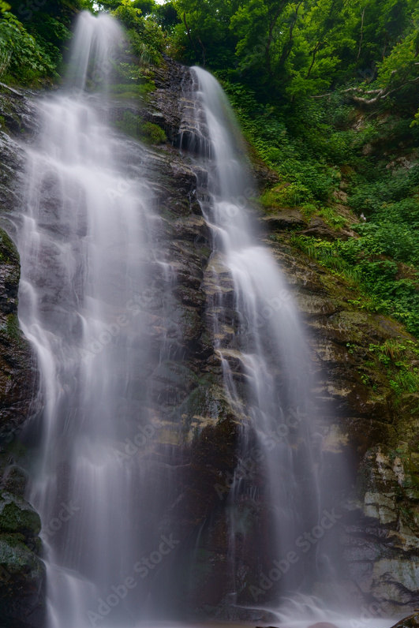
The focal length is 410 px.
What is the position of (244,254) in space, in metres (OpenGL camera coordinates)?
(0.80, 1.38, -9.67)

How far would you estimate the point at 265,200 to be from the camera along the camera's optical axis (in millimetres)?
11770

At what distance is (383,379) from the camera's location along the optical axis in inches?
301

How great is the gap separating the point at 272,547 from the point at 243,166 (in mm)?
10492

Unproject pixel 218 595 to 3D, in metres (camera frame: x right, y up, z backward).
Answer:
(0.11, -3.73, -5.43)

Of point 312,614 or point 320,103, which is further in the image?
point 320,103

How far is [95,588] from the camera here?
15.5 feet

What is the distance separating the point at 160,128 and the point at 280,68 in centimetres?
680

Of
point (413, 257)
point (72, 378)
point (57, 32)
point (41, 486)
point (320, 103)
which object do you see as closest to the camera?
point (41, 486)

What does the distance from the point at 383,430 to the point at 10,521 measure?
576 cm

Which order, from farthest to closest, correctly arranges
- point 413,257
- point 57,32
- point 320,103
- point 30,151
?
point 320,103 > point 57,32 > point 413,257 > point 30,151

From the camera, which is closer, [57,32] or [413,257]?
[413,257]

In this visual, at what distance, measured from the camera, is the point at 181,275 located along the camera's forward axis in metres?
7.97

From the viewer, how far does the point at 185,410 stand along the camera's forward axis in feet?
20.4

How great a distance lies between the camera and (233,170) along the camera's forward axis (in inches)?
493

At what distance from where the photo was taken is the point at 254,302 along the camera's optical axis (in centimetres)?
835

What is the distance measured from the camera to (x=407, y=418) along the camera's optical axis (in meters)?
7.24

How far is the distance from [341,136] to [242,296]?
9.98 metres

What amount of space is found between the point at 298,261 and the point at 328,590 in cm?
636

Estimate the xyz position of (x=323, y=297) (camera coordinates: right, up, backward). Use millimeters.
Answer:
(2346, 330, -8612)

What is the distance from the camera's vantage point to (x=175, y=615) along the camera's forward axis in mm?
5162

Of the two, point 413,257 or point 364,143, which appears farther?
point 364,143

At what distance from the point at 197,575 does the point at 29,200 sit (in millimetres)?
6836
